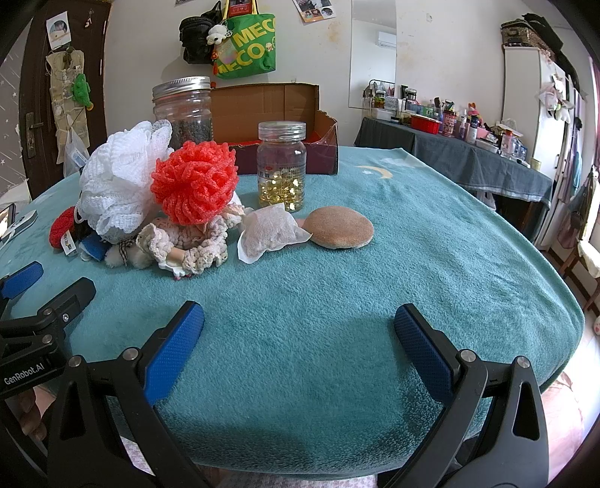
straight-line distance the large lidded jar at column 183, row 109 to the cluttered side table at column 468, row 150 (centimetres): 99.8
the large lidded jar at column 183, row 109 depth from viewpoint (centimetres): 15.8
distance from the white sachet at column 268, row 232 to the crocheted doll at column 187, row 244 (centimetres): 5.6
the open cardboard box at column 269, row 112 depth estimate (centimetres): 47.4
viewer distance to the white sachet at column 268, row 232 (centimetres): 15.3
